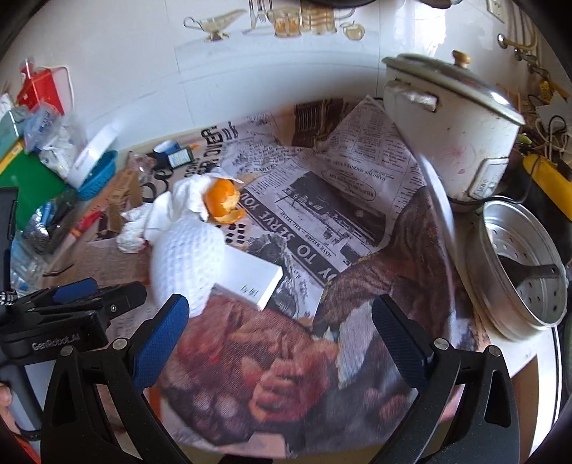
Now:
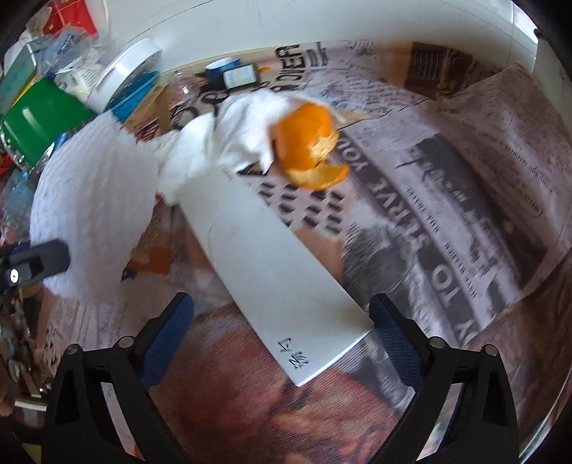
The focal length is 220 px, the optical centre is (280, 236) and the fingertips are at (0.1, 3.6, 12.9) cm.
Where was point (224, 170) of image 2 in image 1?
[181, 224]
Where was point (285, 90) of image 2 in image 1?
[209, 168]
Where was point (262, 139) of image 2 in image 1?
[200, 203]
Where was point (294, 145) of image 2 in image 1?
[214, 204]
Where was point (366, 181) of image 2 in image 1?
[258, 214]
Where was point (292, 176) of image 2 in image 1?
[217, 220]
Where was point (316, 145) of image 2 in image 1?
[226, 201]
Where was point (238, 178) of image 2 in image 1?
[189, 226]
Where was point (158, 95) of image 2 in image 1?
[125, 176]
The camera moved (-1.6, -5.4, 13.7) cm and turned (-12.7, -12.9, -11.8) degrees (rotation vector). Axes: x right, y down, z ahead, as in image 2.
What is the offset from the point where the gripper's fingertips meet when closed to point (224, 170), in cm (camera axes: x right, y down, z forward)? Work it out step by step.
Same point in image 1: (181, 224)
Lens distortion: too large to triangulate
Depth: about 16.5 cm
Right of the camera: about -4.5 cm
Down from the camera: about -5.2 cm
Offset = (right, down, depth) - fingertips = (-4.5, -5.2, 16.5) - (0.1, 3.6, 12.9) = (-4.6, -8.8, 3.6) cm
Would closing now pinch that exact spot? no
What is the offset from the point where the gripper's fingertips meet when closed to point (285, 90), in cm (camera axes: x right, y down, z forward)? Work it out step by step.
Same point in image 1: (209, 168)
Lens distortion: too large to triangulate
Depth: about 24.4 cm
Right of the camera: about 0.7 cm
Down from the camera: about -19.2 cm
Offset = (right, down, depth) - fingertips = (0.7, -19.2, 24.4) - (0.1, 3.6, 12.9) = (0.6, -22.8, 11.5) cm
Would closing now pinch that exact spot? no
